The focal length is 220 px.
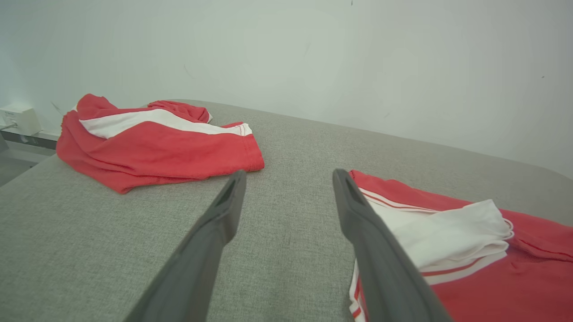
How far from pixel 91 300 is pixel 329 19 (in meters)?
0.636

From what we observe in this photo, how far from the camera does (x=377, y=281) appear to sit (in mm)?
61

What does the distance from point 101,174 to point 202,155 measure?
0.355 feet

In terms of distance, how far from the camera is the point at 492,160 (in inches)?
17.82

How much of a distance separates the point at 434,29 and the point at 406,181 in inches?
17.89

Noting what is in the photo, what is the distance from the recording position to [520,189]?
0.353 m

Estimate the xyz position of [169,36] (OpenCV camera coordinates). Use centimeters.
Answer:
(-30.8, -35.0, 54.8)

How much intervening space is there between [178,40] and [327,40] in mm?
386

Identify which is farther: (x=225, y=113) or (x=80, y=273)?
(x=225, y=113)

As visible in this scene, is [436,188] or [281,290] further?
[436,188]

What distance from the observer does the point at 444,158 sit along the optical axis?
0.401 meters

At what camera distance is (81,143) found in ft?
0.807

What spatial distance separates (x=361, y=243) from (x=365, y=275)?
0.010 metres

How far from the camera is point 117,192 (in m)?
0.221

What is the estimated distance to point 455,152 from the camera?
44.9 centimetres

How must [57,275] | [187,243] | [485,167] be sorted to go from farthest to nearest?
[485,167] > [57,275] > [187,243]

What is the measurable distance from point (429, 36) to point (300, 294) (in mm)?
647

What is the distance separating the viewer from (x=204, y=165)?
0.251m

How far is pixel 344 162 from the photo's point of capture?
32.0 centimetres

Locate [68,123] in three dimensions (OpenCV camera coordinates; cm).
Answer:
(-28.1, -6.0, 26.3)

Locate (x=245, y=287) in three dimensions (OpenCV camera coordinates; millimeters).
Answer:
(-33, 94, 171)

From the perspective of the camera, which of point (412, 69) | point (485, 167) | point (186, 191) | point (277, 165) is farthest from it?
point (412, 69)

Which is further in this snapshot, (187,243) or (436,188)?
(436,188)
